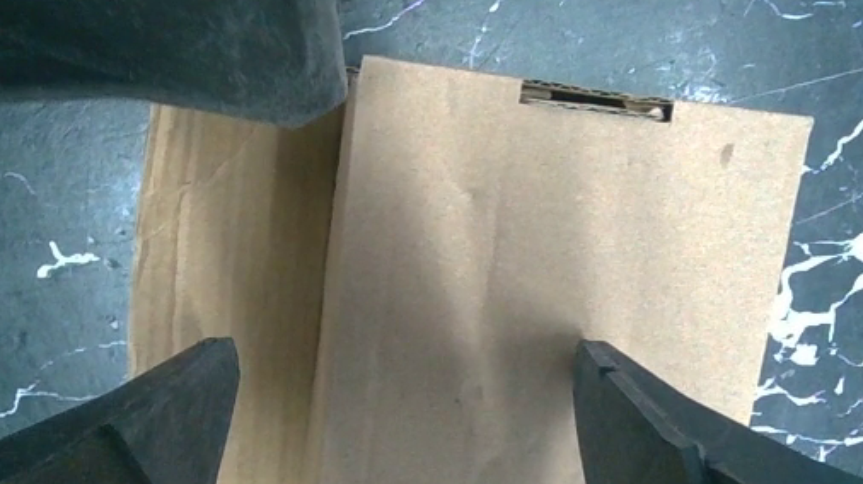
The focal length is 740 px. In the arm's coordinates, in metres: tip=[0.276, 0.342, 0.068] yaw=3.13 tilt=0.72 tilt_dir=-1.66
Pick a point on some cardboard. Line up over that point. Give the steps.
Cardboard: at (544, 225)
Where the gripper would land: (398, 355)
Offset right in the image ≈ 0.028 m
Offset up in the image ≈ 0.026 m
Image right, in the arm's axes = (cos(yaw), sin(yaw)) = (cos(3.13), sin(3.13)) = (-1.000, 0.012)
Image up, in the arm's axes = (-sin(yaw), cos(yaw)) = (-0.012, -1.000)
Move = offset right · image right + offset up · image up = 0.028 · (-1.000, 0.012) + 0.026 · (-0.012, -1.000) = (-0.028, -0.026) m
Target = tip + move = (0.276, 0.342) + (-0.028, -0.026) = (0.248, 0.316) m
Distance to move = √((-0.028)² + (-0.026)²) = 0.038 m
Already lined up (within 0.02 m)? 0.038 ≥ 0.02, so no
